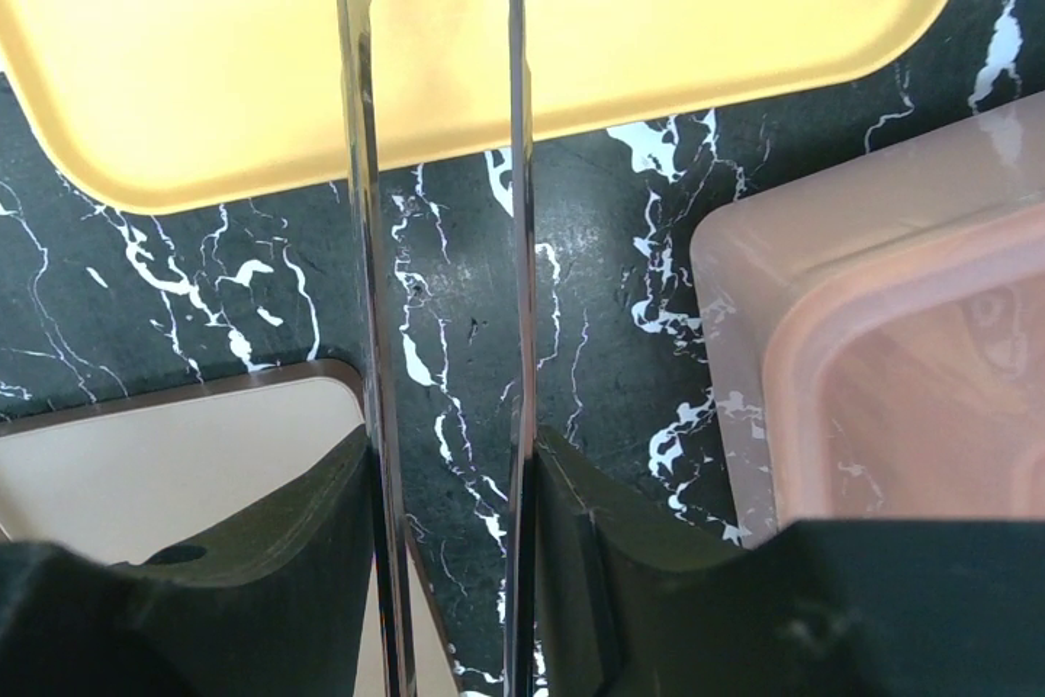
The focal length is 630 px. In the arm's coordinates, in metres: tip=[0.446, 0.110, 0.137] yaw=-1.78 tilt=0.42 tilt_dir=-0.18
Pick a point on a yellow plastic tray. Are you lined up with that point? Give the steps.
Yellow plastic tray: at (180, 90)
Spot straight below the gripper: (456, 273)
Gap right in the image ≈ -0.095 m
Gap up in the image ≈ 0.069 m
Image right, in the arm's axes = (cos(yaw), sin(yaw)) = (cos(-1.78), sin(-1.78)) = (-0.208, -0.978)
Image up, in the arm's axes = (-sin(yaw), cos(yaw)) = (0.978, -0.208)
Move = gap right · image right + gap up · image up = -0.095 · (-0.208, -0.978) + 0.069 · (0.978, -0.208) = (0.087, 0.079) m
Goal = tip + move = (0.446, 0.110) + (0.087, 0.079) = (0.533, 0.189) m
Distance to move = √(0.087² + 0.079²) = 0.118 m
Lined up (within 0.02 m)? 0.118 ≥ 0.02, so no
